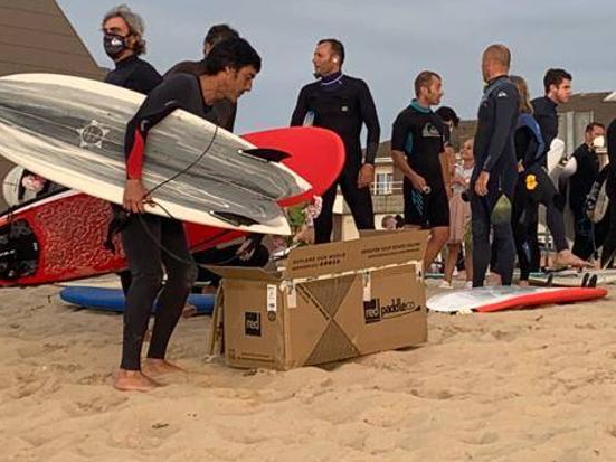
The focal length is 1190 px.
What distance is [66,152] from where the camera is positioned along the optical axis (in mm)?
5764

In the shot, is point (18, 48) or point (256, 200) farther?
point (18, 48)

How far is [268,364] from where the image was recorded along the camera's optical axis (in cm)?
549

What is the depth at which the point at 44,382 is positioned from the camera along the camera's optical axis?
5.52 m

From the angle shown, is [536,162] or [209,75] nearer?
[209,75]

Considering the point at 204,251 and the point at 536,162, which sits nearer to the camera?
the point at 204,251

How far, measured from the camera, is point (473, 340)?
6082mm

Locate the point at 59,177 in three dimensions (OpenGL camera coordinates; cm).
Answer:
(-117, 25, -565)

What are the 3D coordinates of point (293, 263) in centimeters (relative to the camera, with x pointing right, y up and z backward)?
(-7, -15, -541)

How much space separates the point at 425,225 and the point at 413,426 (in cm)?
434

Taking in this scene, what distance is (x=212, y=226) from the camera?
560 cm

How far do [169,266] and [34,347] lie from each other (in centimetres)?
130

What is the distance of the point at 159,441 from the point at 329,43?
12.7 feet

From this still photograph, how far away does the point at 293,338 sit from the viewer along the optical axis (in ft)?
17.8

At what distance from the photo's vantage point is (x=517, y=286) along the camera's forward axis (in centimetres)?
799

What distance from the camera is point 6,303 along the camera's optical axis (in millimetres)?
8191

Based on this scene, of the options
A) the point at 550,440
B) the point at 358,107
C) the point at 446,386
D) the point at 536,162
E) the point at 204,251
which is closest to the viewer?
the point at 550,440

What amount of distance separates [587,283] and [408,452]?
440 cm

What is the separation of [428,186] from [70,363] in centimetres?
329

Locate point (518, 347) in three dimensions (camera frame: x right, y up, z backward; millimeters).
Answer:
(1020, -563, -5803)

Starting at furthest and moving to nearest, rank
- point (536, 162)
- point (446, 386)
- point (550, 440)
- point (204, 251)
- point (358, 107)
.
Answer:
point (536, 162) > point (358, 107) > point (204, 251) > point (446, 386) > point (550, 440)

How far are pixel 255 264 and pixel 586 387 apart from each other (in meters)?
2.19

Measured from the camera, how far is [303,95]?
303 inches
